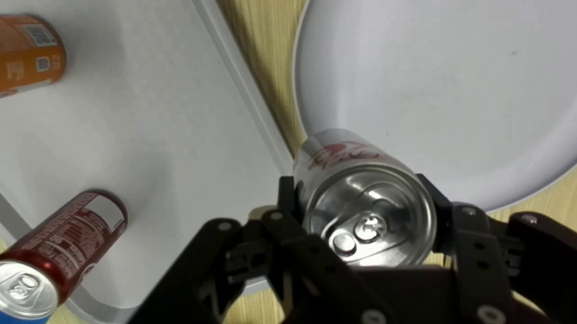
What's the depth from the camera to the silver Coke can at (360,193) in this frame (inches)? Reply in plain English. Relative to the camera, the silver Coke can at (360,193) sits at a depth of 5.4 inches.
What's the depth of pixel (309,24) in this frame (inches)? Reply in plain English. Relative to the camera, pixel (309,24) sits at a depth of 9.8 inches.
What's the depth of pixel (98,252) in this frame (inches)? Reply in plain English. Relative to the camera, pixel (98,252) sits at a depth of 11.0 inches.
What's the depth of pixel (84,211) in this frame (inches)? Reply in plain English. Relative to the camera, pixel (84,211) sits at a depth of 11.3 inches.
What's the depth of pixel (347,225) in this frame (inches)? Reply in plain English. Relative to the camera, pixel (347,225) sits at a depth of 5.5 inches.
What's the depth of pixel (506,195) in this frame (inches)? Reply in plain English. Relative to the camera, pixel (506,195) sits at a depth of 11.8 inches.
